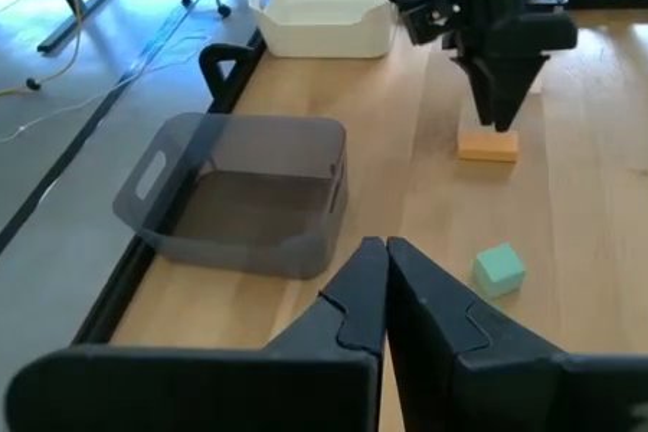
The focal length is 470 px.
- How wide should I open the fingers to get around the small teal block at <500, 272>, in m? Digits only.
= 0.040
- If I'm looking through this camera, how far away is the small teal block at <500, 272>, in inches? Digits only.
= 15.0
